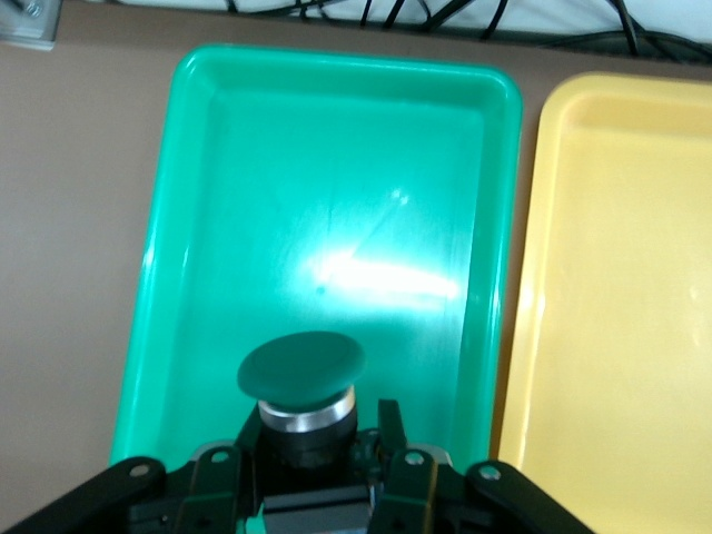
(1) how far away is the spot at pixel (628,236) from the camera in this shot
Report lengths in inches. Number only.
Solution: 12.0
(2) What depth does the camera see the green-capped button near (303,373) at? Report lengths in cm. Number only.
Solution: 13.0
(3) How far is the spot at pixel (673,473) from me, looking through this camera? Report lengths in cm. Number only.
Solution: 29.0
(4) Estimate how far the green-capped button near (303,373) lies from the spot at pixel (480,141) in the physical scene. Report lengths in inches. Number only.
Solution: 9.9
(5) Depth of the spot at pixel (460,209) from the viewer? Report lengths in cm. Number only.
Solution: 31.5
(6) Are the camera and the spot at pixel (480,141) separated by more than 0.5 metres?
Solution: no
